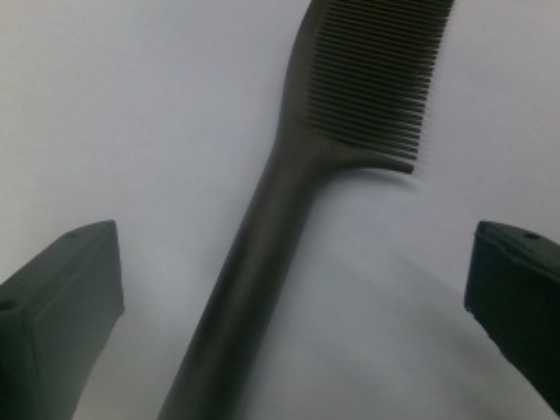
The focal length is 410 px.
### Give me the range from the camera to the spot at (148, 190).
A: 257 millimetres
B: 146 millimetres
B

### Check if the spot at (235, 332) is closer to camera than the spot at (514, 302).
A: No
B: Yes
A

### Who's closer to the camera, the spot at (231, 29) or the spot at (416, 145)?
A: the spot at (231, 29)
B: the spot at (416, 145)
B

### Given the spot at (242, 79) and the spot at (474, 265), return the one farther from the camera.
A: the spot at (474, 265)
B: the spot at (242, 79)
B

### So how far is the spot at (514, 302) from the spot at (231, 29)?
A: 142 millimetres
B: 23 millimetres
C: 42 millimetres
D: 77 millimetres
A

